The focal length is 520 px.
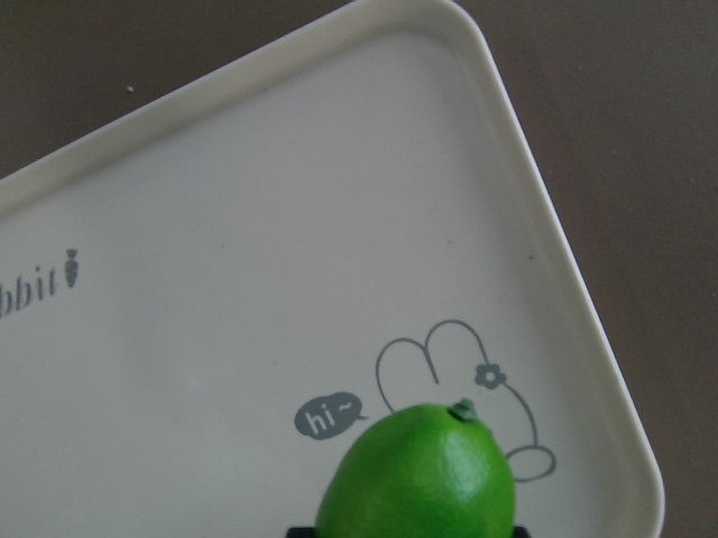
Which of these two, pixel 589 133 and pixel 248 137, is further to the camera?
pixel 248 137

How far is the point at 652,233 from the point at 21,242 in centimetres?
26.4

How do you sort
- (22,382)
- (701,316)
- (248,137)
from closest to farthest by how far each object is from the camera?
(701,316) → (248,137) → (22,382)

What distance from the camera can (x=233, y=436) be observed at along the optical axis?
0.21m

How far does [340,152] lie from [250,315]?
2.96 inches

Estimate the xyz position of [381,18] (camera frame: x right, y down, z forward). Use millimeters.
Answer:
(8, -94, 197)

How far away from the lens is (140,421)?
222 mm

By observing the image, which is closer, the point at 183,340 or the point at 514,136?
the point at 514,136

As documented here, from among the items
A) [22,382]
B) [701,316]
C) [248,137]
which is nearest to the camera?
[701,316]

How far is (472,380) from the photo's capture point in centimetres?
19.1

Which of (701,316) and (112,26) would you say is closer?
(701,316)

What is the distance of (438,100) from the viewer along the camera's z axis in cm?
19.7

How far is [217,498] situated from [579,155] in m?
0.20

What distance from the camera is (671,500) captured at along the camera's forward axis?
0.579 ft

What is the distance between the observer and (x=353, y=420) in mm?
201

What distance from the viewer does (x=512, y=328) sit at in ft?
0.62

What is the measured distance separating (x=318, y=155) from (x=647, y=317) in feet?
0.44

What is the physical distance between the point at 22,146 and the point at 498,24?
0.711 feet

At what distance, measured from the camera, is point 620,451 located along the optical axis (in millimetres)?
179

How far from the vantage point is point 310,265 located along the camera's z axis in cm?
20.7

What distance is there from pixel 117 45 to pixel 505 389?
0.722ft

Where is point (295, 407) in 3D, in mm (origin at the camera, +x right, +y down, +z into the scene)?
(-26, 56, 207)

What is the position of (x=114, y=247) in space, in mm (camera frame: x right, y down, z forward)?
(-107, -9, 227)
